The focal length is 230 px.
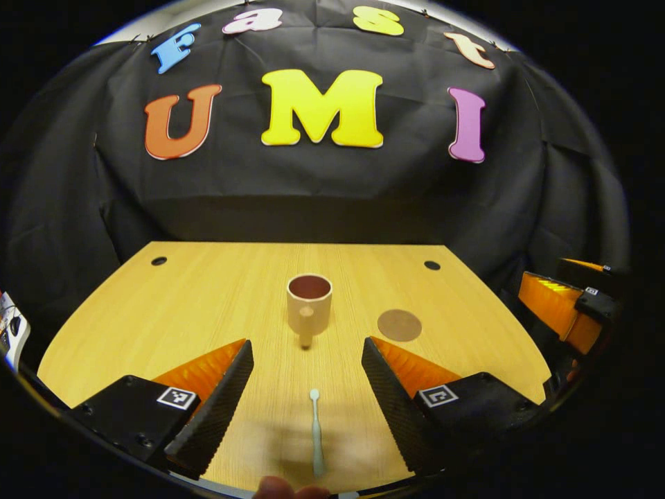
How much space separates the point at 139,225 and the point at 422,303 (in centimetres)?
91.7

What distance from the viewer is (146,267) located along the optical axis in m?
0.46

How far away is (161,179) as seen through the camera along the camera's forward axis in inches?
20.13

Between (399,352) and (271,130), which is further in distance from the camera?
(271,130)

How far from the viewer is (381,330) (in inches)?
14.99

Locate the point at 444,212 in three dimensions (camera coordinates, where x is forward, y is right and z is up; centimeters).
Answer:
(66.7, 37.7, 14.0)

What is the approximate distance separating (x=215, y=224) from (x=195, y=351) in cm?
45.6

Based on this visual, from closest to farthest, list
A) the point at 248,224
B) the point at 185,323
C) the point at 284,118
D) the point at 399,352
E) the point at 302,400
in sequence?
1. the point at 399,352
2. the point at 302,400
3. the point at 185,323
4. the point at 284,118
5. the point at 248,224

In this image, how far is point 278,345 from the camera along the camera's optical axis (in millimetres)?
332

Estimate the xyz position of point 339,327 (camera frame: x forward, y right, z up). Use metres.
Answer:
(0.385, 0.015, -0.162)

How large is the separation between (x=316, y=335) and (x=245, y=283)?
22.2 cm

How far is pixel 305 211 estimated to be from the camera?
631 mm

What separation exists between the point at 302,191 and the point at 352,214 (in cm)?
16.7

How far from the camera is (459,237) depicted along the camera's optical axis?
0.71 metres

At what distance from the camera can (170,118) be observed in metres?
0.44

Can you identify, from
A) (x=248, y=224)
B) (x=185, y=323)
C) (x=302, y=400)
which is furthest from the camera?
(x=248, y=224)

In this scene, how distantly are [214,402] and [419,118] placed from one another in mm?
761

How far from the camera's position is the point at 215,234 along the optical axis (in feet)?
2.06

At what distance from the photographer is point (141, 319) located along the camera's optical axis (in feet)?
0.99

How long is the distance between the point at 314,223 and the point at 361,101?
0.45 m

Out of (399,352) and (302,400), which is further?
(302,400)

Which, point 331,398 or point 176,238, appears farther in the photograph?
point 176,238

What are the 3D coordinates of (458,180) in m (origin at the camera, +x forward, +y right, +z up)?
(0.605, 0.413, 0.252)
